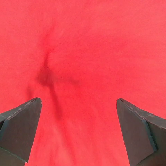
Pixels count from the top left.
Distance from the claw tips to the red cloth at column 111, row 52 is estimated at 10.0 cm.
